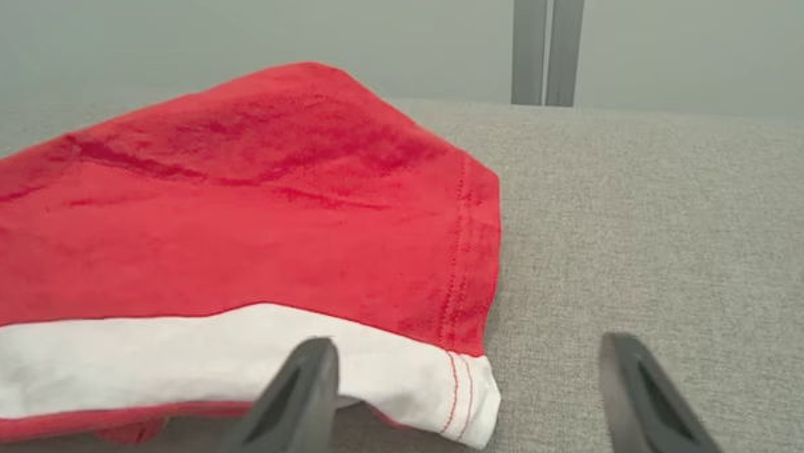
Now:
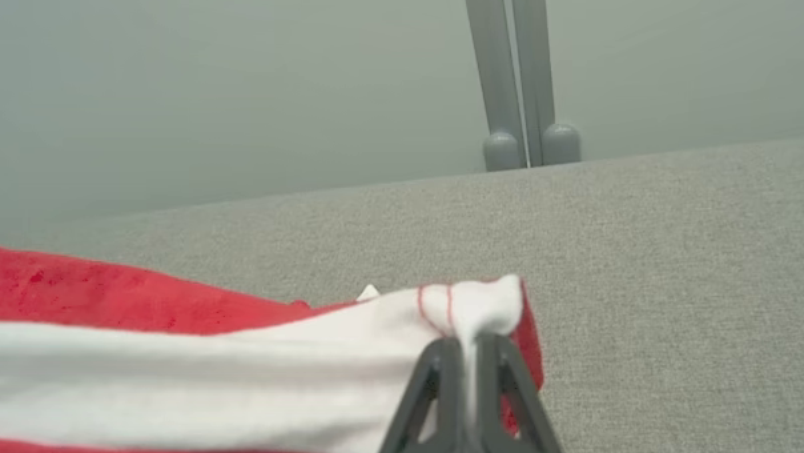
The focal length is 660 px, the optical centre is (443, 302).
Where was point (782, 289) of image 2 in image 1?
[774, 183]
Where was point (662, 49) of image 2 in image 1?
[676, 63]
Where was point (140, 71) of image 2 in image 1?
out of view
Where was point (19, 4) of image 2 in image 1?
out of view
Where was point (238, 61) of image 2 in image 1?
[294, 0]
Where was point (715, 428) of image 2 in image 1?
[711, 251]
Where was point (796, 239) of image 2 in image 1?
[788, 158]
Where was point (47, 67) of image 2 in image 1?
out of view
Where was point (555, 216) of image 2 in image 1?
[582, 123]
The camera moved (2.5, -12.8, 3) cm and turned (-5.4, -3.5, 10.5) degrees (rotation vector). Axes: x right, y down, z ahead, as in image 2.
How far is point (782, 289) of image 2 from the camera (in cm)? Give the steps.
Same point in image 1: (774, 183)
Lens distortion: small
With the camera's turn undone = (774, 183) rotated by (5.4, 3.5, -10.5) degrees = (801, 46)
Disparity in y = 46 - 289 = -243 px
Pixels from centre = 46 - 302 = -256 px
Depth = (focal length * move down - pixels from centre * move ahead) / disparity = (660 * (-12.8) - (-256) * 3) / (-243) = (-8448 - (-768)) / (-243) = -7680 / (-243) = 31.6 cm
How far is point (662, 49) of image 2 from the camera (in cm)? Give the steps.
Same point in image 1: (676, 63)
Lens distortion: small
With the camera's turn undone = (676, 63) rotated by (5.4, 3.5, -10.5) degrees = (676, -62)
Disparity in y = -62 - 49 = -111 px
Pixels from centre = -62 - 302 = -364 px
Depth = (focal length * move down - pixels from centre * move ahead) / disparity = (660 * (-12.8) - (-364) * 3) / (-111) = (-8448 - (-1092)) / (-111) = -7356 / (-111) = 66.3 cm
